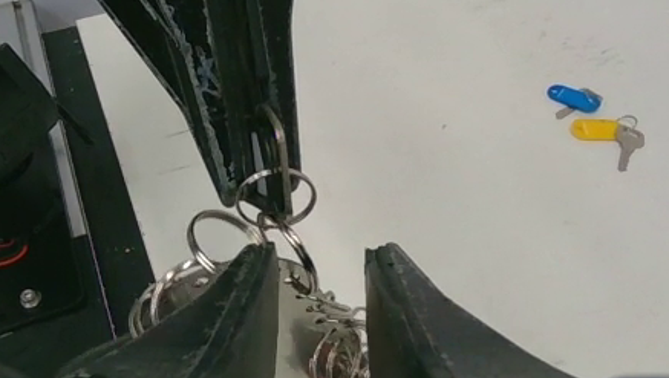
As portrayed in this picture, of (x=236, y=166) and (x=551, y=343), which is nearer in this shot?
(x=236, y=166)

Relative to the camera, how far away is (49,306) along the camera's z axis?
45.6cm

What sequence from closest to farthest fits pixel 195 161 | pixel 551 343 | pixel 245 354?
pixel 245 354
pixel 551 343
pixel 195 161

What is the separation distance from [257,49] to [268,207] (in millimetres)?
39

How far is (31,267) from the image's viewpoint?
477 mm

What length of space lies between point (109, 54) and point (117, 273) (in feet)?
0.87

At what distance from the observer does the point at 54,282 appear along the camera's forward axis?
0.47 meters

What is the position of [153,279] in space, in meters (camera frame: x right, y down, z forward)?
(-0.133, 0.066, 0.483)

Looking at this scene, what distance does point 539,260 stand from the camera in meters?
0.49

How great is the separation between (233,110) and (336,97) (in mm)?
470

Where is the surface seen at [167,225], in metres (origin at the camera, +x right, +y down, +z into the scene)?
(-0.130, 0.029, 0.514)

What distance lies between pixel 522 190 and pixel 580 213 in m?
0.05

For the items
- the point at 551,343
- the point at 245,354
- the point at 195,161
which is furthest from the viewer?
the point at 195,161

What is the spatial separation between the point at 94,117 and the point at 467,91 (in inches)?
13.55

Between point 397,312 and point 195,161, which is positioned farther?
point 195,161

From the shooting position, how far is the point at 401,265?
4.93 inches

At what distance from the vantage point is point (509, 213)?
0.52 metres

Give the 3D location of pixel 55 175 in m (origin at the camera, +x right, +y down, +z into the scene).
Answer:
(-0.228, -0.011, 0.536)

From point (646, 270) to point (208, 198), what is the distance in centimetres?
33.7

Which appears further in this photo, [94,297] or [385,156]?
[385,156]

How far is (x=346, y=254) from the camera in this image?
49.4 centimetres

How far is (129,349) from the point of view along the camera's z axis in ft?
0.28

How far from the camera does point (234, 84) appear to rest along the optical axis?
5.66 inches
